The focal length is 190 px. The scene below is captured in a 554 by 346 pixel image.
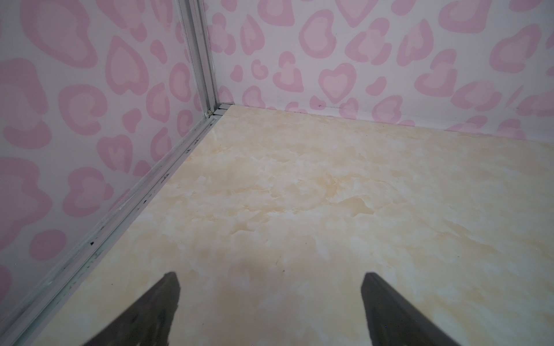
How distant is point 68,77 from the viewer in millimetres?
229

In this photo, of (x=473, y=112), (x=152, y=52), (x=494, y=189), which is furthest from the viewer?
(x=473, y=112)

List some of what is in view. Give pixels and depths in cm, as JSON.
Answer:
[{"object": "pink patterned wall", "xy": [75, 104], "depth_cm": 23.9}]

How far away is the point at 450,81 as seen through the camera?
0.357 meters

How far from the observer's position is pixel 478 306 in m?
0.174

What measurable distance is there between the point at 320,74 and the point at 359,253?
33.5 cm

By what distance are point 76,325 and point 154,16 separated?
395 millimetres

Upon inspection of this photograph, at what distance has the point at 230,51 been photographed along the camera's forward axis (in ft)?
1.382

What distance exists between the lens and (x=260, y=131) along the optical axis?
0.378m

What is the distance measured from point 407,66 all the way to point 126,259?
51.2 centimetres

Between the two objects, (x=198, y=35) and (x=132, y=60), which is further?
(x=198, y=35)

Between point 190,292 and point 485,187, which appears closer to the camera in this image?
point 190,292

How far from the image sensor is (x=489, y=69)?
13.12 inches

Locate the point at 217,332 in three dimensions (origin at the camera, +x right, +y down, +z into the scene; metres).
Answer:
(-0.043, 0.125, 0.162)

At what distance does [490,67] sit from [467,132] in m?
0.114

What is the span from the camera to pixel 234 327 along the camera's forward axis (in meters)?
0.164

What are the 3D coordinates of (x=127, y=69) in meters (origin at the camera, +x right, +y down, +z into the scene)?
(-0.216, -0.147, 0.294)

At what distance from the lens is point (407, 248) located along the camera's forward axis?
0.211 metres
